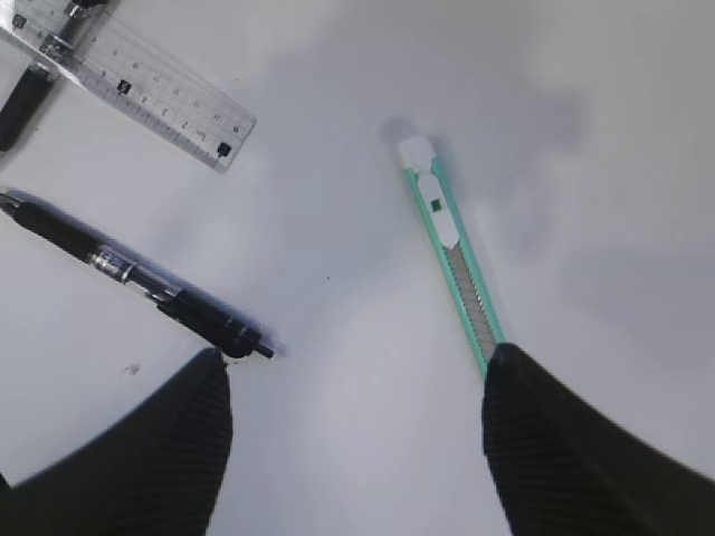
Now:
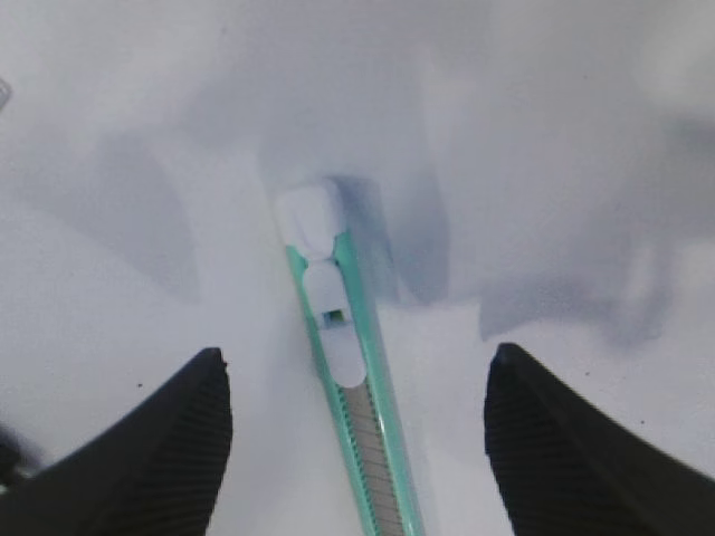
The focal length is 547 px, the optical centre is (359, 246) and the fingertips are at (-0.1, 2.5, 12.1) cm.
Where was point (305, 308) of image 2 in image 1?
[420, 200]
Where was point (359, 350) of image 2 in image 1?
[453, 224]
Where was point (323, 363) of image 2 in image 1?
[433, 233]
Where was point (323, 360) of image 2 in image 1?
[433, 231]
